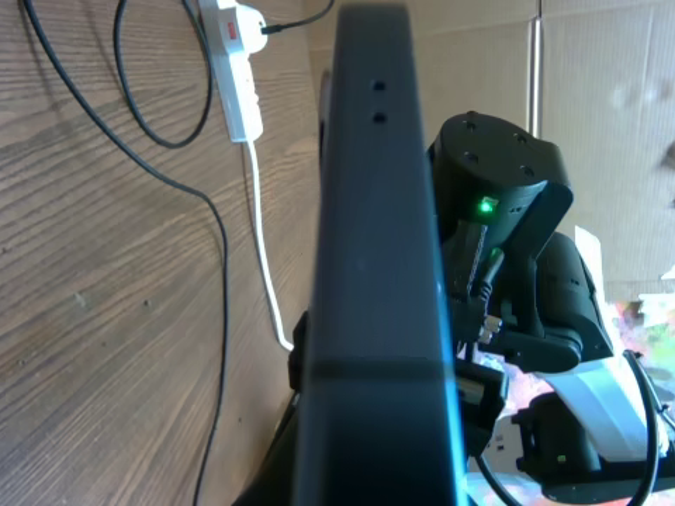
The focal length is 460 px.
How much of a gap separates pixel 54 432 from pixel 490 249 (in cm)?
30.4

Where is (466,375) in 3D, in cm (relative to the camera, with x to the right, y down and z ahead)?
(6.0, 5.7, 21.1)

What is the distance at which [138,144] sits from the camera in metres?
0.406

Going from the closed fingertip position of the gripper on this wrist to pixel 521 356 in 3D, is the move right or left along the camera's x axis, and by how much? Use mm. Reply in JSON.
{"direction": "right", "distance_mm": 109}

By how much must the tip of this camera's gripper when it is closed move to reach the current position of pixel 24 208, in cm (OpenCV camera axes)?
(-20.1, -6.2, 19.8)

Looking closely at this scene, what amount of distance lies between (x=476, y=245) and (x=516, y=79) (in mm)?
776

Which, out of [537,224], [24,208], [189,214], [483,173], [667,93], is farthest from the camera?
[667,93]

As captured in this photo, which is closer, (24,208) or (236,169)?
(24,208)

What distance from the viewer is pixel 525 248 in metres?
0.248

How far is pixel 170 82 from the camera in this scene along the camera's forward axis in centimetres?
45.6

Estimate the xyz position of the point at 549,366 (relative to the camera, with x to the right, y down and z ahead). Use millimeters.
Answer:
(129, 69, 275)

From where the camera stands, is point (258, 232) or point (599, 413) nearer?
point (599, 413)

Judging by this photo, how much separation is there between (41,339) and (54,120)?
15.0cm

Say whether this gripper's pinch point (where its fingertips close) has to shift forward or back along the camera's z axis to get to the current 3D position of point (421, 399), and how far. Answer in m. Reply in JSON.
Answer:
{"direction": "back", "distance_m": 0.039}

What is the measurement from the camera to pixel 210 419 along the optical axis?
19.54 inches

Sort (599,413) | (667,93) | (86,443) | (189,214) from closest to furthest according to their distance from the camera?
(86,443), (599,413), (189,214), (667,93)

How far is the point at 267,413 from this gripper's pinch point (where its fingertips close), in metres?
0.587

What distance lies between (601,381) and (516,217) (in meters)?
0.176

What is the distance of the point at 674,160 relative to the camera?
0.872 m

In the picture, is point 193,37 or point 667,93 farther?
point 667,93

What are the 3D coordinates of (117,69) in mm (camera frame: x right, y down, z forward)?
(-184, -153, 383)

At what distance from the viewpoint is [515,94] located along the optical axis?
88.4cm

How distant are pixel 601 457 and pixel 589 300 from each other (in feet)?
0.698

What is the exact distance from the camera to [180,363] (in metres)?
0.450

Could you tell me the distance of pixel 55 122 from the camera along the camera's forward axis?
1.050 ft

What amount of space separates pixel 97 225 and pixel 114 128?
0.279 ft

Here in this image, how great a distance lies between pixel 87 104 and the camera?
0.342 meters
